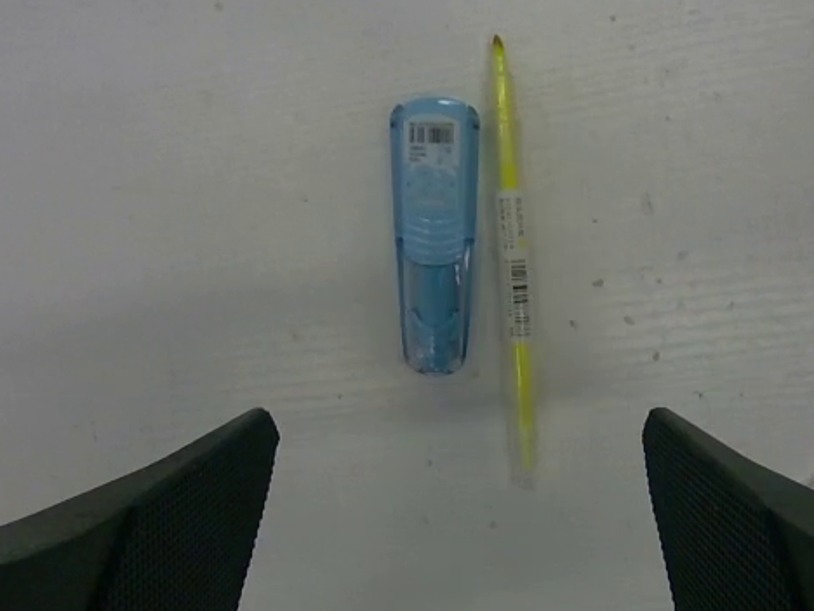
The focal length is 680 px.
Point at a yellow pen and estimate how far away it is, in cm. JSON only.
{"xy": [508, 201], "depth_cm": 21.3}
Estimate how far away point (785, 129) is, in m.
0.207
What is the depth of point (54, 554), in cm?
7.6
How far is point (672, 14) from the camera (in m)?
0.200
